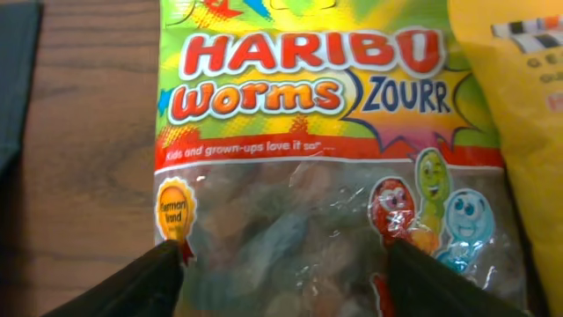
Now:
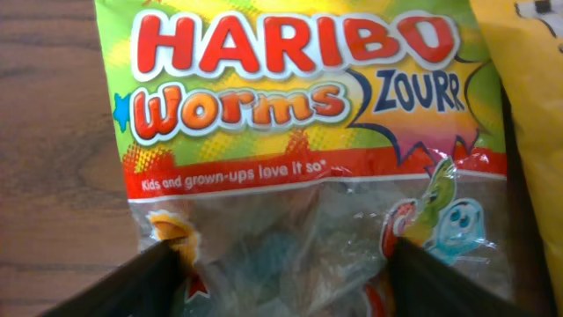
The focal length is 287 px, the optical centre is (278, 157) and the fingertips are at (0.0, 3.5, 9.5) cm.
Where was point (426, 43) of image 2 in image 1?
[414, 57]
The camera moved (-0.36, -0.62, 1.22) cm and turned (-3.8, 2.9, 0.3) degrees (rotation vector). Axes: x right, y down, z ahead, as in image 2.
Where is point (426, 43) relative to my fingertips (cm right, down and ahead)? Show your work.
Same point in image 1: (414, 57)
Lens distortion: small
Without the rotation = (414, 57) rotated by (3.8, -2.9, -0.3) degrees = (399, 37)
Shift in x = 399 - 426 = -27 px
Pixels from centre = 399 - 278 = 121 px
Depth = (focal length × move right - pixels from centre × move ahead) / shift = (287 × (-0.36) - 121 × 1.22) / (-27) = (-103.32 - 147.62) / (-27) = -250.94 / (-27) = 9.3 cm
Right of the camera = (x - centre x) × depth / focal length = (426 - 278) × 9.3 / 287 = 4.8 cm
Down from the camera = (y - centre y) × depth / focal length = (43 - 157) × 9.3 / 287 = -3.7 cm
From the fingertips = (right, down, depth) - fingertips = (4.8, -3.7, 9.3) - (0.0, 3.5, 9.5) = (4.8, -7.2, -0.2) cm
If I closed now, would that point be between the fingertips? no
